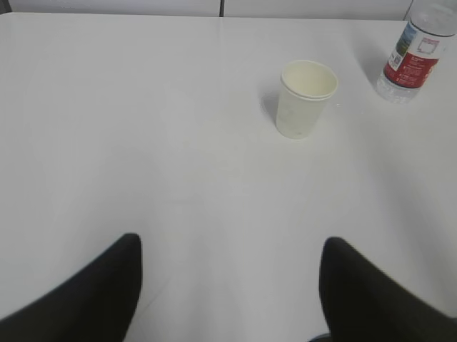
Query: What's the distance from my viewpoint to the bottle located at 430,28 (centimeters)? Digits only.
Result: 45.4
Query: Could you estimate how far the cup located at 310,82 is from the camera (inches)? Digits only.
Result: 18.2
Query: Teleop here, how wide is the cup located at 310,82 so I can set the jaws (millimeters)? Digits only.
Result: 58
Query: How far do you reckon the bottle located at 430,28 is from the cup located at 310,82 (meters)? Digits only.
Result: 0.166
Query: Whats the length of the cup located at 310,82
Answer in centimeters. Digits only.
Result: 10.1
